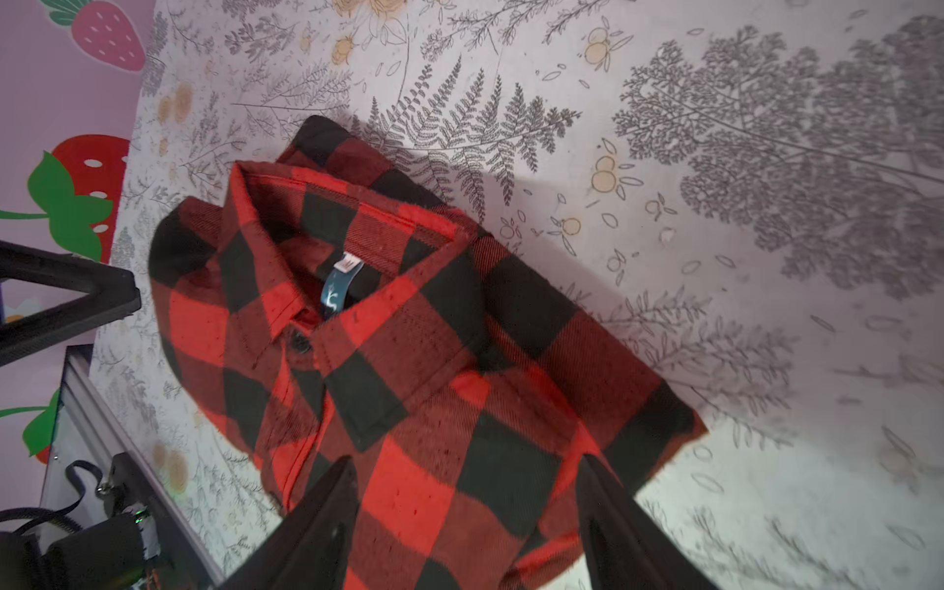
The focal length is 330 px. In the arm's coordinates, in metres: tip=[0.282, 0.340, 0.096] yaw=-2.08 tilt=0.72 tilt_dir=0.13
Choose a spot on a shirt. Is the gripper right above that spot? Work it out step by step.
Shirt: at (463, 379)
Spot straight below the gripper: (506, 436)
Offset right in the picture: about -0.019 m
Offset up in the picture: about 0.018 m
Picture right, in the arm's axes = (cos(yaw), sin(yaw)) = (cos(-2.08), sin(-2.08)) = (-0.487, -0.873)
Picture up, in the arm's axes = (-sin(yaw), cos(yaw)) = (0.873, -0.487)
Move = offset right * picture right + offset up * picture up = -0.019 * (-0.487, -0.873) + 0.018 * (0.873, -0.487) = (0.025, 0.008) m
Target = tip + move = (0.282, 0.340) + (0.025, 0.008) = (0.307, 0.348) m
Length of the move = sqrt(0.025^2 + 0.008^2) = 0.026 m
Lined up (within 0.02 m)? 0.026 >= 0.02, so no
